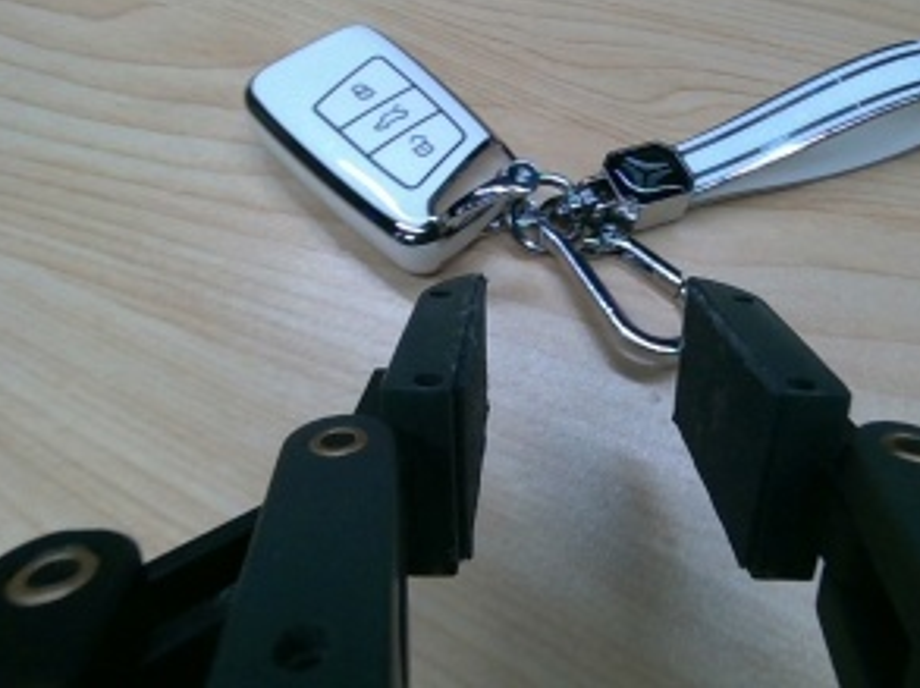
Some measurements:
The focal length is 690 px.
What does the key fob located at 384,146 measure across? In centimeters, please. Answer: 3.7 cm.
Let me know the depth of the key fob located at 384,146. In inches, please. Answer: 5.7 in.
